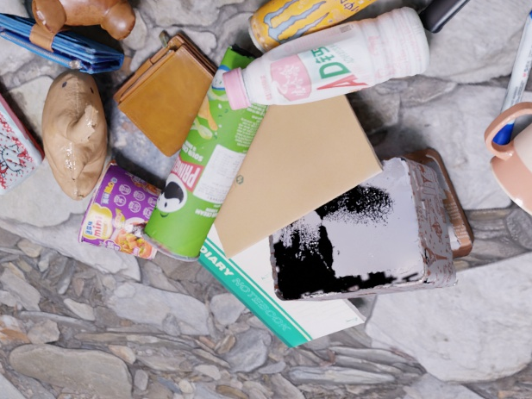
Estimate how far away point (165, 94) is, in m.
0.914
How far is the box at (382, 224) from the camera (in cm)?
87.2
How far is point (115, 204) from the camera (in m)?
0.949
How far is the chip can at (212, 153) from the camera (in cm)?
86.5
